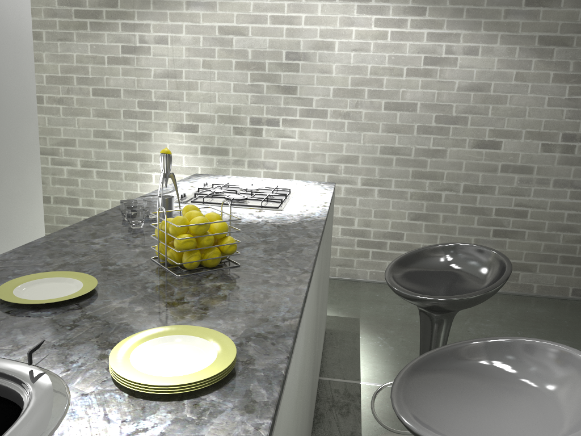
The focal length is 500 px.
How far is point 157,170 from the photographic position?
170 inches

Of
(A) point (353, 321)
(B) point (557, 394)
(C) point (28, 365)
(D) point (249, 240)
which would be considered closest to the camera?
(C) point (28, 365)

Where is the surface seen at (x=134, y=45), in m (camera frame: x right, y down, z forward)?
(-1.27, -1.41, 4.11)

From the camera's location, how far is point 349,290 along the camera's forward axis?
4.05m

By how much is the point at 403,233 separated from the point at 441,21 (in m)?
1.66

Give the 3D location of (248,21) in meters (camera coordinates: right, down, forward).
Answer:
(-0.33, -1.55, 3.96)

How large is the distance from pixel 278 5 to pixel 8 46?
1948mm

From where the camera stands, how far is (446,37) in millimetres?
3801

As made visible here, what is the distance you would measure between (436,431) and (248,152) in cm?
338

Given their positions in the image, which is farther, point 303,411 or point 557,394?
point 303,411

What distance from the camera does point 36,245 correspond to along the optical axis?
156 cm

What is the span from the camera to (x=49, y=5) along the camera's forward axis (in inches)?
162

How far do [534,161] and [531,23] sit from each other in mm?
1020

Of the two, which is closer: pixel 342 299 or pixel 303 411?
pixel 303 411

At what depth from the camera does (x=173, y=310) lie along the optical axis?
3.69 ft

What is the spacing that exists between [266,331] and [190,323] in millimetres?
163

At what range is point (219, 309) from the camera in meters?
1.15

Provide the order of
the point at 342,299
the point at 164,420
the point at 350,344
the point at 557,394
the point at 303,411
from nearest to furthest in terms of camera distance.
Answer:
the point at 164,420, the point at 557,394, the point at 303,411, the point at 350,344, the point at 342,299

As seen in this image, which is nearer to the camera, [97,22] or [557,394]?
[557,394]

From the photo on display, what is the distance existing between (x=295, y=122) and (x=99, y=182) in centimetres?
181

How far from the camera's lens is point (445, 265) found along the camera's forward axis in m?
2.05

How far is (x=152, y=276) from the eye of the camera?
134 cm

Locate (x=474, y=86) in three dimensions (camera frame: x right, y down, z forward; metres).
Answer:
(1.41, -1.01, 3.85)
